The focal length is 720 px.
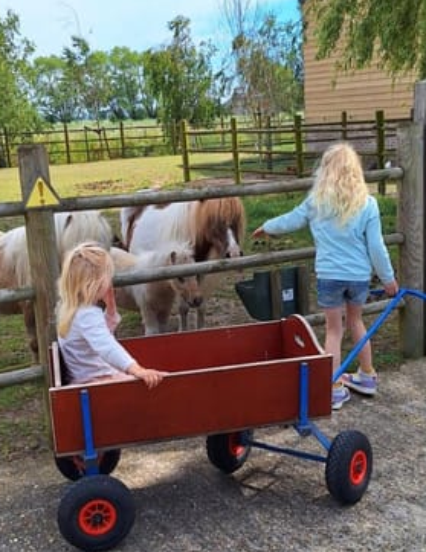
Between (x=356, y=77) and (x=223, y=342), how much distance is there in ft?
53.5

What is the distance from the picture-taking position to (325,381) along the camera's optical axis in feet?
9.38

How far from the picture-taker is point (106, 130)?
3074 cm

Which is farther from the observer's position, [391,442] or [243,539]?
[391,442]

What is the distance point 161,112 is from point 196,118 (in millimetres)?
1938

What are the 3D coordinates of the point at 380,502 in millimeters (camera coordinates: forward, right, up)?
(2930, 680, -916)

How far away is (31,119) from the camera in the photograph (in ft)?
105

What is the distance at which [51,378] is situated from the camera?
3.08 metres

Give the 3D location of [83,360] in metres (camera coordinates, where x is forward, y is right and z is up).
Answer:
(2.94, -0.52, -0.34)

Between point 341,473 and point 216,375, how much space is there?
641 mm

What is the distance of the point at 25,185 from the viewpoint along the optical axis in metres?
3.41

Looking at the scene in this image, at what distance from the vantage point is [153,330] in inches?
201

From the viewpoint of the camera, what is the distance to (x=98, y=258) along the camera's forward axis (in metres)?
2.91

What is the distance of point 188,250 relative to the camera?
191 inches

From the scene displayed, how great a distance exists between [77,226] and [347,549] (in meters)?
2.96

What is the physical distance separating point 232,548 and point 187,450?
914 millimetres

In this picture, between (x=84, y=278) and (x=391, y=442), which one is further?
(x=391, y=442)

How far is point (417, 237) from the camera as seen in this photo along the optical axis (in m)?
4.50

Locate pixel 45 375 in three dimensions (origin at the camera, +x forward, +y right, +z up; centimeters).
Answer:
(358, -82, -49)

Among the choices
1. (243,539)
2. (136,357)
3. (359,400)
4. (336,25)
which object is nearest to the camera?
(243,539)

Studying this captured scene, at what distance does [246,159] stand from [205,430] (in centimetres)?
2326

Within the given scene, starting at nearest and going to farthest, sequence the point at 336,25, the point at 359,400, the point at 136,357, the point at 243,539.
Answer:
the point at 243,539 < the point at 136,357 < the point at 359,400 < the point at 336,25
